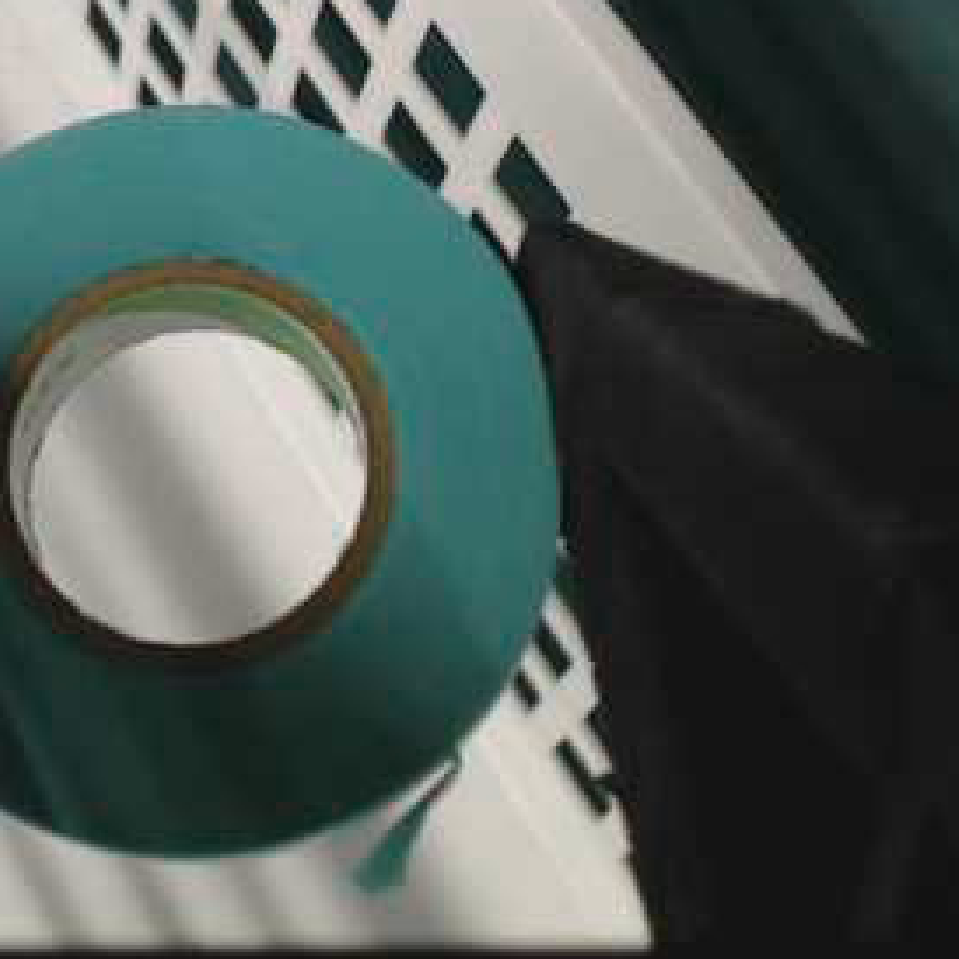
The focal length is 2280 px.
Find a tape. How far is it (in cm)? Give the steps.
Position in the image: (131, 229)
Edge pixels: (154, 853), (245, 113)
Size in the image = √((245 - 154)² + (853 - 113)²) = 746 px
Physical size ≈ 4.7 cm
Distance = focal length × physical size / size in the image = 2280 × 4.7 / 746 = 14.4 cm
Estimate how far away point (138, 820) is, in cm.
13.5
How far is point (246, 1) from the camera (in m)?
0.29
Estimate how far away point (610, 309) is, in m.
0.14
